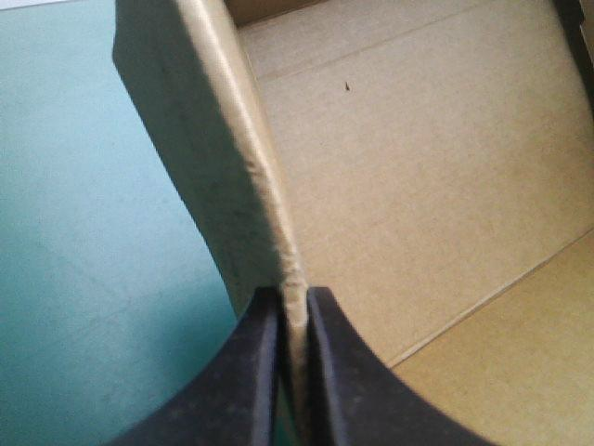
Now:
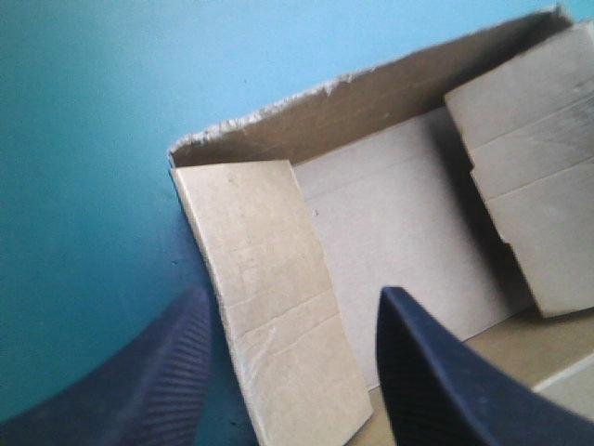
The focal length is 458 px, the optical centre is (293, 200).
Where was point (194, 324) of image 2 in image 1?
on the gripper
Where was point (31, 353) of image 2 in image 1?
out of view
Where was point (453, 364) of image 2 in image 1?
on the gripper
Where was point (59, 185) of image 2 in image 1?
out of view
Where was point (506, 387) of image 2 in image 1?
on the gripper
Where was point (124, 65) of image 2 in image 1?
out of view
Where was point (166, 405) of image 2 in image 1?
on the gripper
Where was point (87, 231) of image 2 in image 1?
out of view
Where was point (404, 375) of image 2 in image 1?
on the gripper
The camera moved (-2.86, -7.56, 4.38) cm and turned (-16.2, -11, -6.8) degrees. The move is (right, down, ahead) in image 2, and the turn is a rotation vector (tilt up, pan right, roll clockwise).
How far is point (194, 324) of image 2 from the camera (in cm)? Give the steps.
In image 1: it moves with the camera, so can't triangulate
Estimated depth ≈ 10.0 cm
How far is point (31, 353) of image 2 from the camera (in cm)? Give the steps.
In image 1: out of view, so can't triangulate
Estimated depth ≈ 30.3 cm
